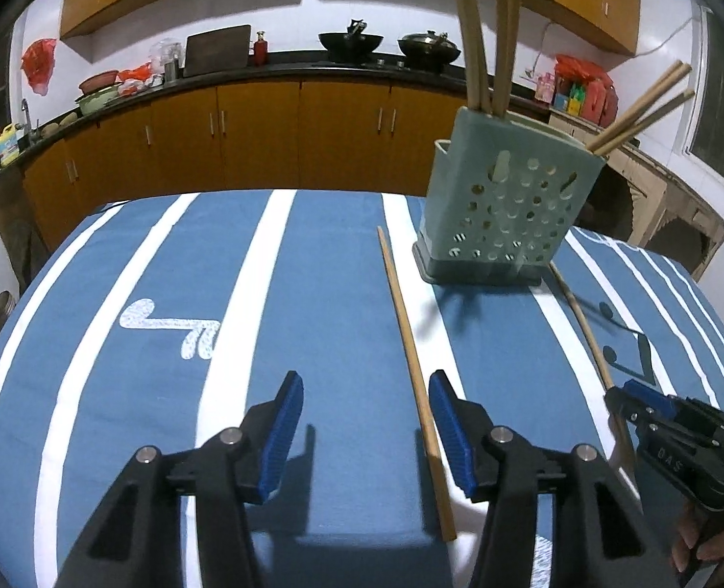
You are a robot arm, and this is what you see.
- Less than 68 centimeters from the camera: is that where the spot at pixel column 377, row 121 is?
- Nope
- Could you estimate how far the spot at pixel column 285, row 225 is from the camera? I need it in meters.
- 0.292 meters
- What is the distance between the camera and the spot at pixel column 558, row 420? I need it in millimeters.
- 160 millimeters
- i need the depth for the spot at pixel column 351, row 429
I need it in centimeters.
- 15.4 centimeters
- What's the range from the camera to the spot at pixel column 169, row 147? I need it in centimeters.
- 113.9 centimeters
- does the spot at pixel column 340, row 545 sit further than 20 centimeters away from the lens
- Nope
